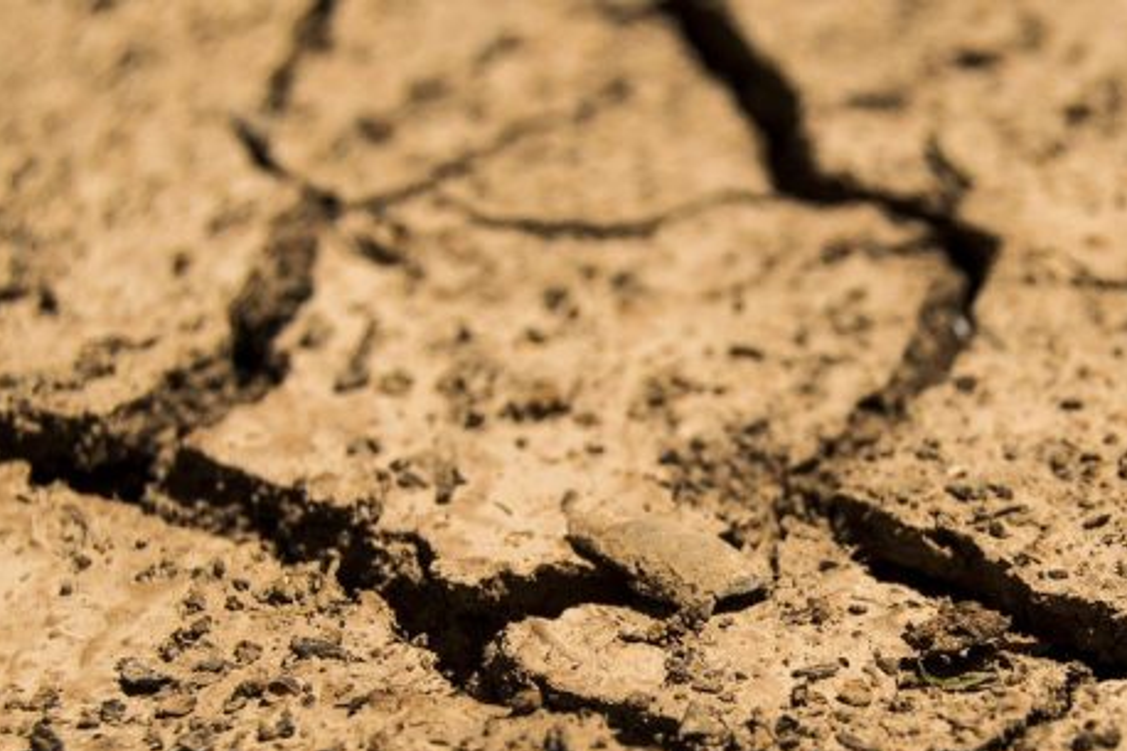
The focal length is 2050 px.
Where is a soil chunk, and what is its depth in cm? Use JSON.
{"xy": [668, 560], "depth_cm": 23.2}
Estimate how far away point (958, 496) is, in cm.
23.8
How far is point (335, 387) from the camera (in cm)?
25.6
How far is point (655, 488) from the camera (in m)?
0.244
